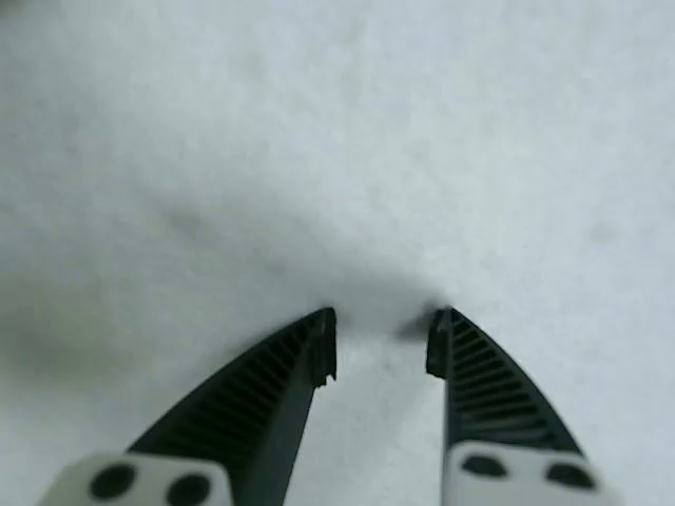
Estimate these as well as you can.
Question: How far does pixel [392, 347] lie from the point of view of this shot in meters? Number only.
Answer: 0.160

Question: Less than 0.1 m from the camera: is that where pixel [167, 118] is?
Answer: No.

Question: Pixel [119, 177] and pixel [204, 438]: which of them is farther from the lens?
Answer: pixel [119, 177]

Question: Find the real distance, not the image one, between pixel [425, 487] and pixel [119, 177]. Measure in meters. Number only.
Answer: 0.154

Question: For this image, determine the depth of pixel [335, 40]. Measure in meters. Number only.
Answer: 0.123

